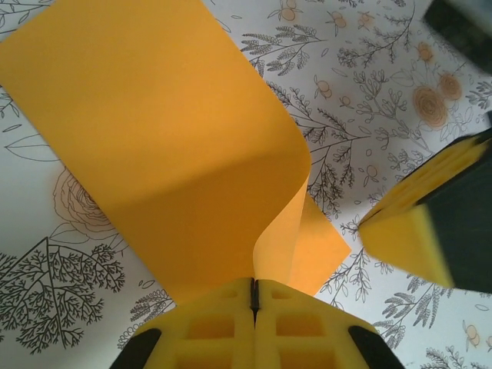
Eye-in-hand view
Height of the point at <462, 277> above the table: 7.8 cm.
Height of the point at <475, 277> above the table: 8.1 cm.
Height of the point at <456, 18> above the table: 9.2 cm.
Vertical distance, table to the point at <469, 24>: 9.6 cm.
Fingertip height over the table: 6.6 cm.
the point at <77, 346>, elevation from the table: 0.0 cm.
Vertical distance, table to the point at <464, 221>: 8.6 cm.
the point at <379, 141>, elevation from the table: 0.0 cm.
